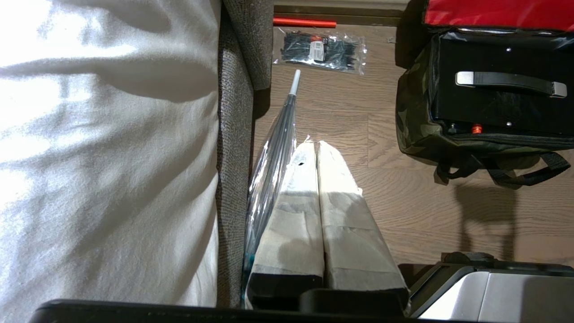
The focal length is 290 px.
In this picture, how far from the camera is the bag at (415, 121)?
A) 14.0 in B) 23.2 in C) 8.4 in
B)
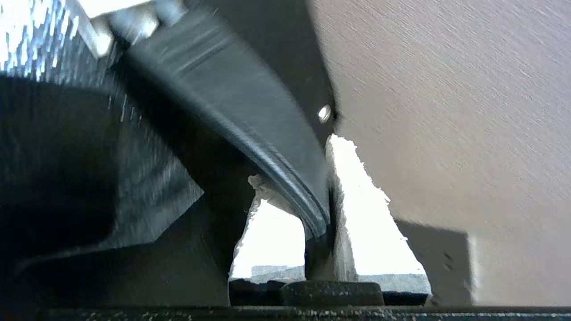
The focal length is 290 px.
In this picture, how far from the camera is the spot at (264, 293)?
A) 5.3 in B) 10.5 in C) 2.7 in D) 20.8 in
C)
